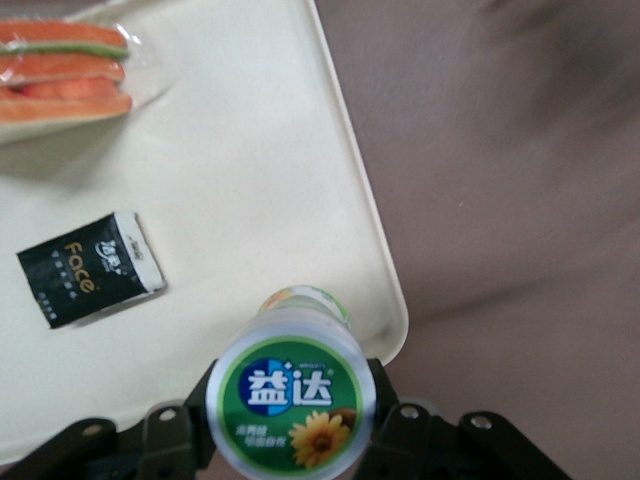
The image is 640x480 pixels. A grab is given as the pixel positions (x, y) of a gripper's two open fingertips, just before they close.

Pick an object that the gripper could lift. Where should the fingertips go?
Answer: [[78, 215], [122, 319]]

